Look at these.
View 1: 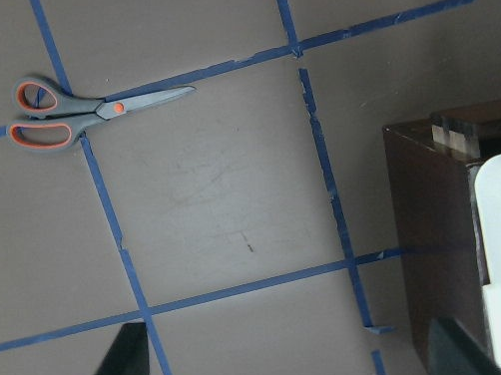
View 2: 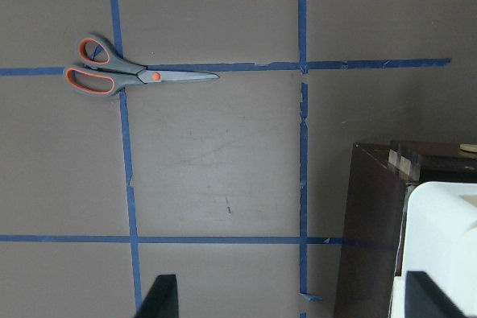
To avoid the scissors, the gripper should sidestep right.
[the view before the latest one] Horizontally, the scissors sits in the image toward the left.
